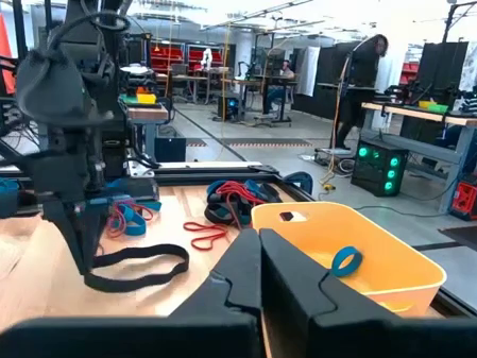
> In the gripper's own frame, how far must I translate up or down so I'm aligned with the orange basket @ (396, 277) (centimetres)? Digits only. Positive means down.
17.1
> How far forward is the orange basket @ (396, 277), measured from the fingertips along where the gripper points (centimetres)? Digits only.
23.0
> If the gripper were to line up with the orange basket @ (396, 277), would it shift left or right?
right
